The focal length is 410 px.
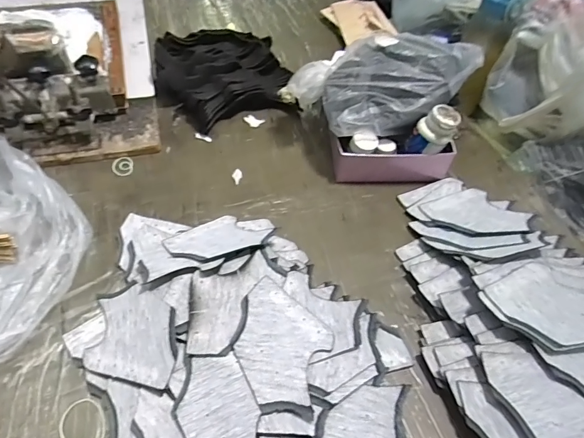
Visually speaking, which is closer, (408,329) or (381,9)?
(408,329)

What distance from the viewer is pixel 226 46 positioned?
80.5 cm

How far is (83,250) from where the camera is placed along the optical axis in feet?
1.693

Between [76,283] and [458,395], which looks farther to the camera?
[76,283]

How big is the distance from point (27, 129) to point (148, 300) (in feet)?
1.236

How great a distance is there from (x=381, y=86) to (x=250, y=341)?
1.311 feet

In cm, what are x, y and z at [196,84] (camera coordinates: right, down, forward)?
(-17.4, -24.4, 74.3)

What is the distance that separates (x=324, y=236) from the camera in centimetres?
59.0

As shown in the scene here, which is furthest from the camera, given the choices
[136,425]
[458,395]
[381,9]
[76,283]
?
[381,9]

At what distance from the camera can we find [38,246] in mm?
526

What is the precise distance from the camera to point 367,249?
58.1 cm

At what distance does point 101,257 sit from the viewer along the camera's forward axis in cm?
52.9

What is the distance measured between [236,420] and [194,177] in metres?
0.367

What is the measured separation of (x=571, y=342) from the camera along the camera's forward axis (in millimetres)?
458

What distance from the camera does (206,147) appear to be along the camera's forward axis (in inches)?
27.13

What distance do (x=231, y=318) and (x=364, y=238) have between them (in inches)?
9.11

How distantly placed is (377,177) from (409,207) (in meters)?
0.074

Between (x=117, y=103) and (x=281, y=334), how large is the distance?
0.477 m

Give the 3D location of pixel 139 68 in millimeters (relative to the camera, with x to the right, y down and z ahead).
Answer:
(-292, -287, 774)

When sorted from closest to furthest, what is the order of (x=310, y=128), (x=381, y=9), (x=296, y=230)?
(x=296, y=230), (x=310, y=128), (x=381, y=9)

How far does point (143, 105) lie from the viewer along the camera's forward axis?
72.7 cm

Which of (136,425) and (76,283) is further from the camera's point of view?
(76,283)

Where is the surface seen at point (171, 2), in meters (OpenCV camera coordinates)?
(-0.296, -0.530, 1.002)
